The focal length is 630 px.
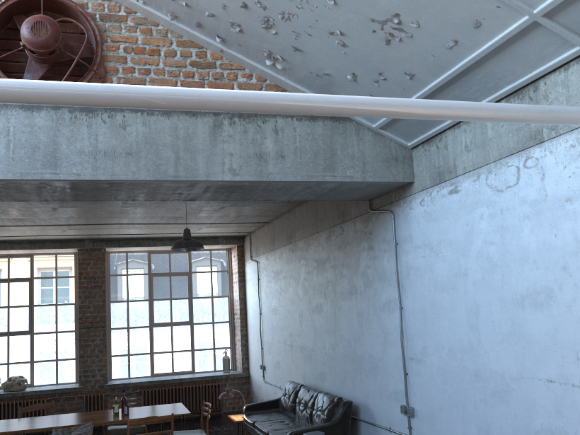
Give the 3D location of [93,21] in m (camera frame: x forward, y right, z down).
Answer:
(5.83, -1.82, -1.81)

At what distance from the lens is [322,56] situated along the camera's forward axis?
5.53 m

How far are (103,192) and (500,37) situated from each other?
3866 mm

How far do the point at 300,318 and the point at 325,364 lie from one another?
1257 mm

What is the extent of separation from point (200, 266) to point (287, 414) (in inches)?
233

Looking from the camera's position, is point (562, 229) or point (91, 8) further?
point (91, 8)

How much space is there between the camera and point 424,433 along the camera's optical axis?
249 inches

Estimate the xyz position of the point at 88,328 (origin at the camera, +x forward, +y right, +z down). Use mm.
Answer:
(13218, -4241, 2341)

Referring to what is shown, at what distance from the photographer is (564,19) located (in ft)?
13.1

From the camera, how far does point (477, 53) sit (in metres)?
4.60

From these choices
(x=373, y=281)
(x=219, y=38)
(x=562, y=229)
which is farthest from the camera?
(x=373, y=281)

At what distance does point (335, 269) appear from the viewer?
28.6 ft

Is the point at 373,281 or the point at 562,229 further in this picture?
the point at 373,281

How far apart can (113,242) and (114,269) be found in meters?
1.00

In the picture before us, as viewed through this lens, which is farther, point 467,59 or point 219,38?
point 219,38

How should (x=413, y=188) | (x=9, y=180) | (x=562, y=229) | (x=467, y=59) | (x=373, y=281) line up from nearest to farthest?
1. (x=562, y=229)
2. (x=467, y=59)
3. (x=9, y=180)
4. (x=413, y=188)
5. (x=373, y=281)

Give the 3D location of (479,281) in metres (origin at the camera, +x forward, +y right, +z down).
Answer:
(5.36, 1.63, 0.55)

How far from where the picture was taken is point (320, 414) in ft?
26.6

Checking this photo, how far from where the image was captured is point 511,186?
16.2 feet

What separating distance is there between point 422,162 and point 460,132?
72cm

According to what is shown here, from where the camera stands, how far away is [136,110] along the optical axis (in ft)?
19.0

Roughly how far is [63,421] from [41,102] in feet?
22.4

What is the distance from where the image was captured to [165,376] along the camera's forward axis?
14080 mm
